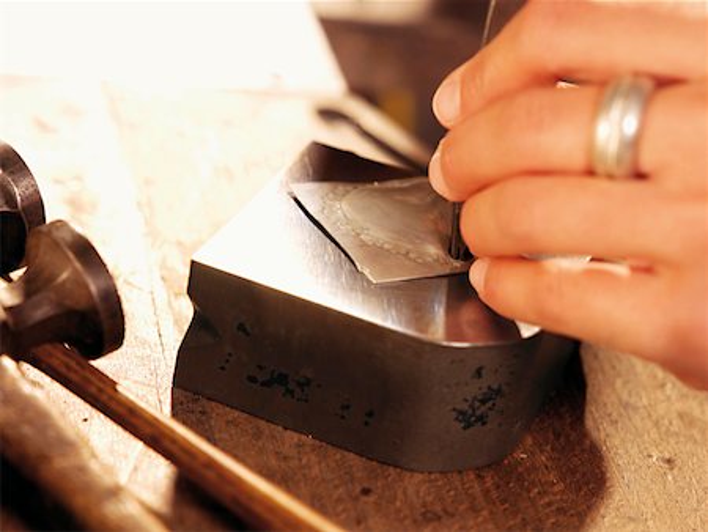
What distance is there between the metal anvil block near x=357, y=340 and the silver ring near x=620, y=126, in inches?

3 inches

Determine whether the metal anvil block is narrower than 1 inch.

no

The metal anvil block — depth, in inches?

13 inches

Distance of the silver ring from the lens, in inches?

12 inches

